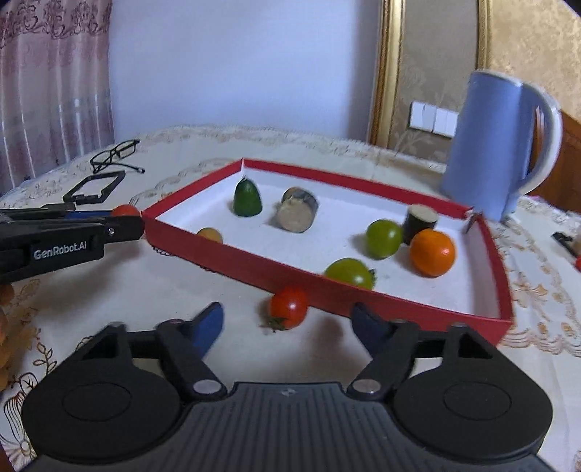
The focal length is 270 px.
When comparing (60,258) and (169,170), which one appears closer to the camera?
(60,258)

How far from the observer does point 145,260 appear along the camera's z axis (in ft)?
0.716

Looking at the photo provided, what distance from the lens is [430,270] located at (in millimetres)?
210

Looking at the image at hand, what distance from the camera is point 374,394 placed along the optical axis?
5.4cm

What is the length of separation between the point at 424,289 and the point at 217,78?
3.475ft

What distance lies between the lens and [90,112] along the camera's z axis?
95.2 centimetres

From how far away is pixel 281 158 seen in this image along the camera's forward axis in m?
0.483

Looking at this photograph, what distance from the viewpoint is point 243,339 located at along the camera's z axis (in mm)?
162

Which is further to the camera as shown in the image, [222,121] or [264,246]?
[222,121]

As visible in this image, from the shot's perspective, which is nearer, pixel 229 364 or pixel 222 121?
pixel 229 364

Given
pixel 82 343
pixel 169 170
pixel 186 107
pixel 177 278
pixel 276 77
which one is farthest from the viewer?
pixel 186 107

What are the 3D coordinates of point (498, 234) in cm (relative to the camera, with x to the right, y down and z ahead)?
(29.9, -1.1, 29.8)

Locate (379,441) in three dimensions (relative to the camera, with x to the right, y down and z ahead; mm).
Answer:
(17, 37, 39)

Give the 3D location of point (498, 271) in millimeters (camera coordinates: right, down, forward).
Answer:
(186, 26, 185)

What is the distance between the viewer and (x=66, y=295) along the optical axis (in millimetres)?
171

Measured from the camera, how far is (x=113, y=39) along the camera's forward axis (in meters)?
0.834

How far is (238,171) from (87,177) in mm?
302

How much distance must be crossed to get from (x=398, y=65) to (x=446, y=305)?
840 millimetres

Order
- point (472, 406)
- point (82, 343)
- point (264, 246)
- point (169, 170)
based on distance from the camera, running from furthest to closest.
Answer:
point (169, 170), point (264, 246), point (82, 343), point (472, 406)

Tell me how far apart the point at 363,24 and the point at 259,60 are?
41.3 centimetres

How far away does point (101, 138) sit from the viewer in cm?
108.1

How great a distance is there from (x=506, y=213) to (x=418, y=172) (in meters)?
0.211

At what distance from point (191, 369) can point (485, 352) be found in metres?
0.088
